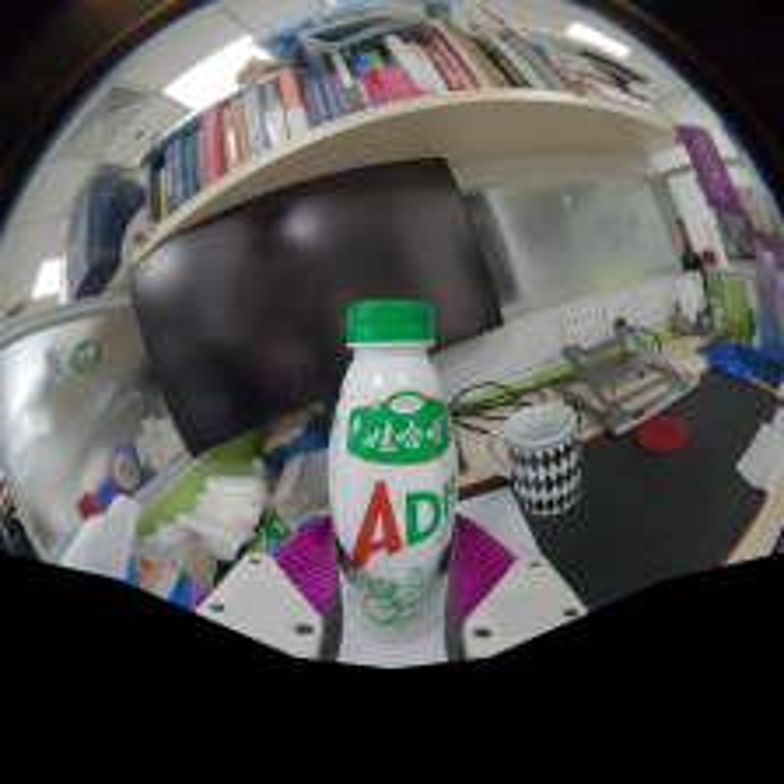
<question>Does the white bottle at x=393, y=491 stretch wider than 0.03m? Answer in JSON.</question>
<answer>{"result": true}</answer>
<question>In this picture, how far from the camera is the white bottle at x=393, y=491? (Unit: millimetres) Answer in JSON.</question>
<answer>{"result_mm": 98}</answer>
